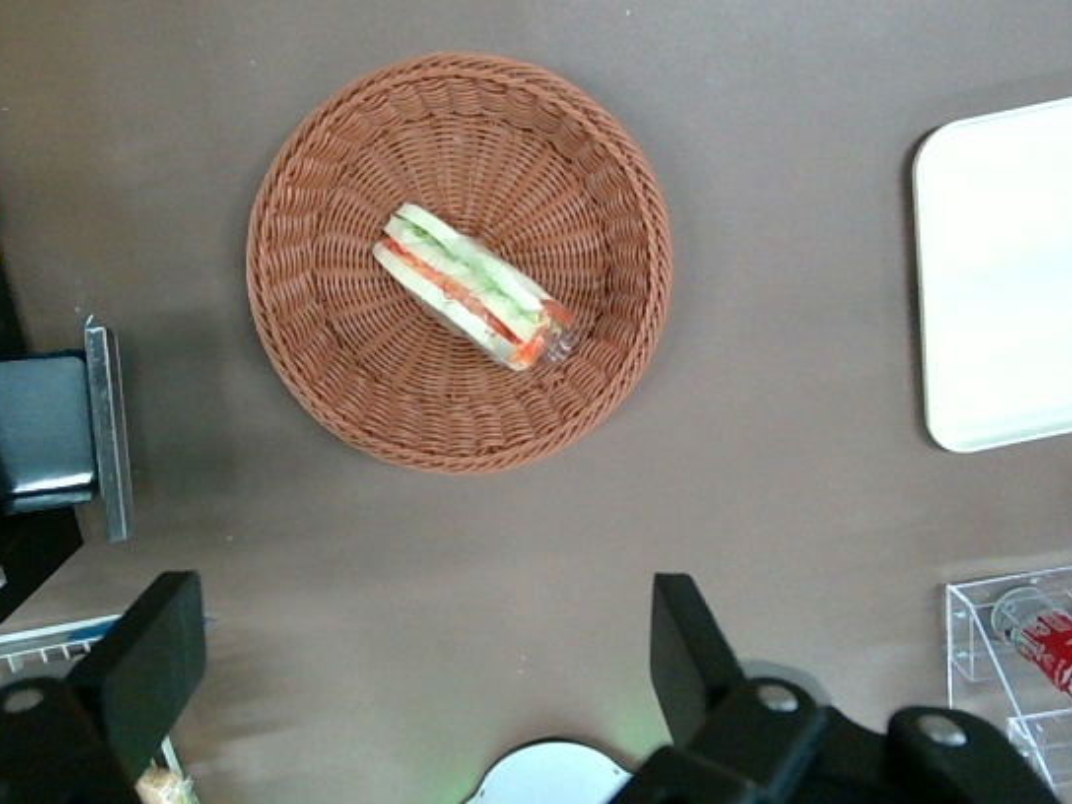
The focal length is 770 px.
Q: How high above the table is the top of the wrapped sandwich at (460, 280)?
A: Around 0.129 m
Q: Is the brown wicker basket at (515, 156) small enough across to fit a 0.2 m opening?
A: No
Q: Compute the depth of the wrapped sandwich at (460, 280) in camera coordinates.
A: Around 0.497 m
